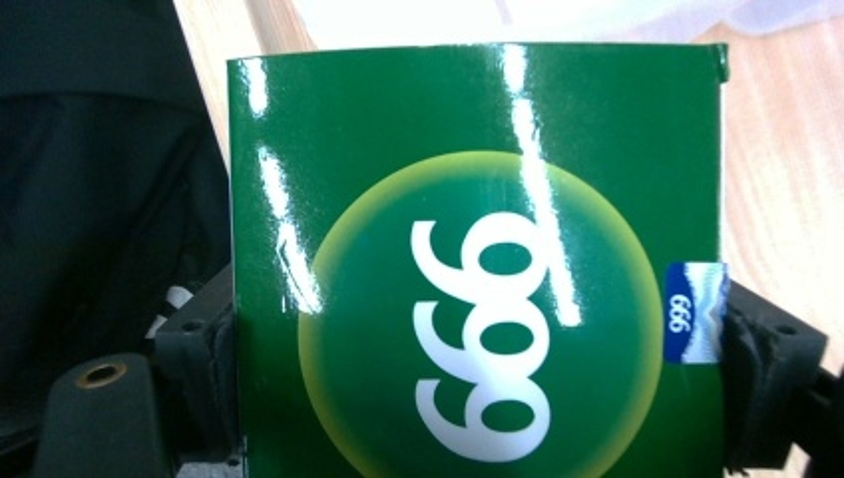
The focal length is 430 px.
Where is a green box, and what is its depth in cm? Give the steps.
Pixel: (476, 184)
Edges: (236, 261), (718, 259)
Span in pixels = sqrt((718 - 236)^2 + (261 - 259)^2) = 482 px
Actual span ≈ 7.6 cm
Depth = focal length * actual span / span in pixels = 430 * 7.6 / 482 = 6.8 cm
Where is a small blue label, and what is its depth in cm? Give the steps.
Pixel: (695, 279)
Edges: (695, 263), (695, 363)
Span in pixels = 363 - 263 = 100 px
Actual span ≈ 1.6 cm
Depth = focal length * actual span / span in pixels = 430 * 1.6 / 100 = 6.9 cm
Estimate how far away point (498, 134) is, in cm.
6.6
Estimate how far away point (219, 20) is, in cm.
22.3
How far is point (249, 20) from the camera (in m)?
0.225
